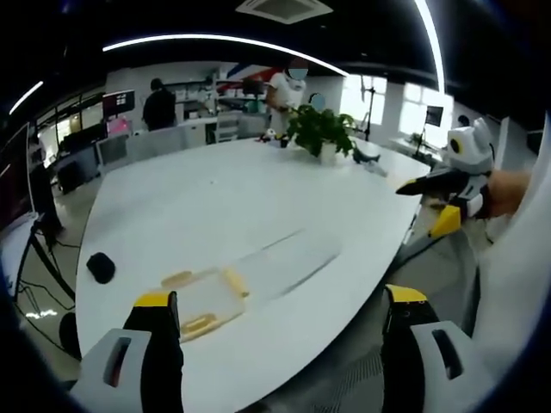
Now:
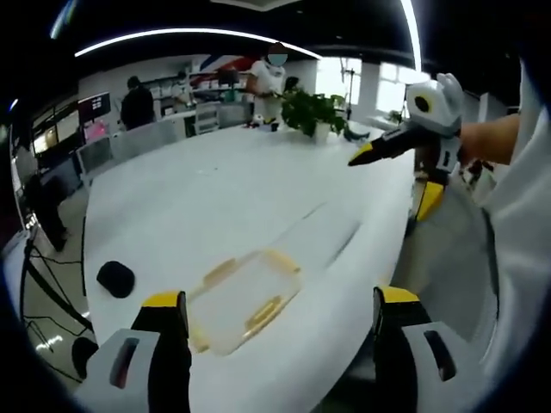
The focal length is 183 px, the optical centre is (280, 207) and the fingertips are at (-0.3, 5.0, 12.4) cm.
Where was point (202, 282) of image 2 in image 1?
[161, 285]
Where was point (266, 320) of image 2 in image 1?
[200, 331]
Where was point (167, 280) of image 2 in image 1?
[140, 276]
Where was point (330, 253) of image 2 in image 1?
[287, 283]
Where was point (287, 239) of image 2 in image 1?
[249, 262]
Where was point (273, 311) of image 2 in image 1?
[206, 326]
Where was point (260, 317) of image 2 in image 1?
[193, 327]
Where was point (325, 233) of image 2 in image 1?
[290, 262]
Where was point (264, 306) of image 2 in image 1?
[197, 319]
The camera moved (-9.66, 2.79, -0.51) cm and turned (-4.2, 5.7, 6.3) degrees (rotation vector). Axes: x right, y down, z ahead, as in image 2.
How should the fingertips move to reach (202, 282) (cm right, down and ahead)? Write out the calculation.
Match in image 1: (161, 285)
Lens distortion: too large to triangulate
Depth ≈ 25.8 cm
Right of the camera ≈ -12.5 cm
Down from the camera ≈ 12.1 cm
Offset = (right, down, depth) - fingertips = (-12.5, 12.1, 25.8) - (-0.3, 5.0, 12.4) = (-12.2, 7.1, 13.4) cm
Is that point where the fingertips would close? no
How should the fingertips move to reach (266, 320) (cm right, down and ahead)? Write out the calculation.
Match in image 1: (200, 331)
Lens distortion: too large to triangulate
Depth ≈ 20.7 cm
Right of the camera ≈ -1.8 cm
Down from the camera ≈ 14.8 cm
Offset = (right, down, depth) - fingertips = (-1.8, 14.8, 20.7) - (-0.3, 5.0, 12.4) = (-1.5, 9.8, 8.3) cm
Is that point where the fingertips would close? no
